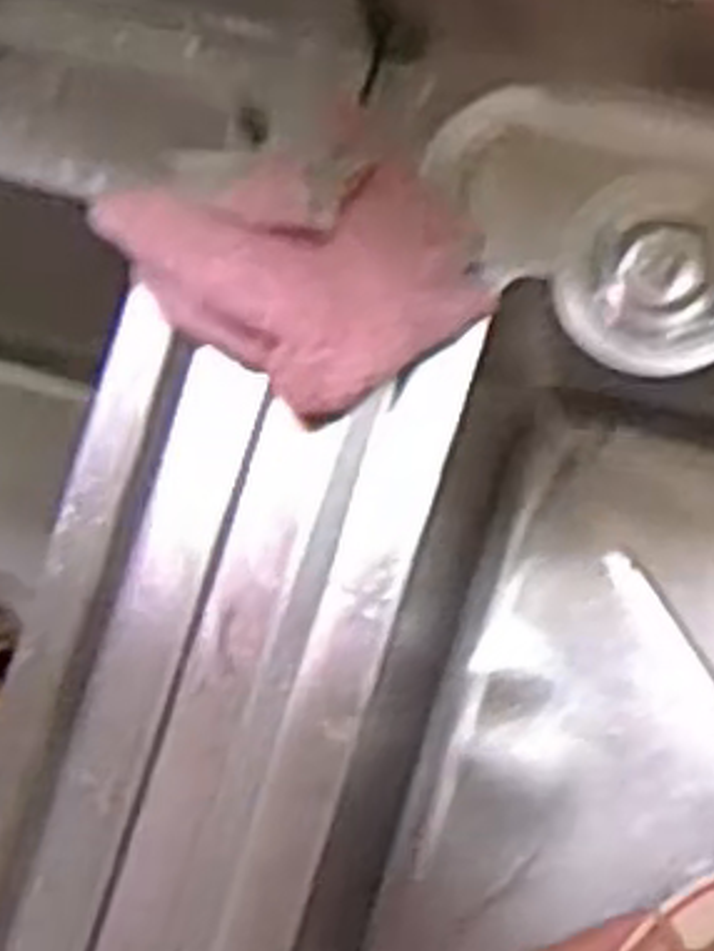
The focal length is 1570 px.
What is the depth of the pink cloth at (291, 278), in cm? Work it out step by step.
Edges: (98, 235), (468, 235)
Real size ≈ 15.2 cm
Size in the image = 468 − 98 = 370 px
Distance = focal length × real size ÷ size in the image = 1570 × 15.2 ÷ 370 = 64.5 cm
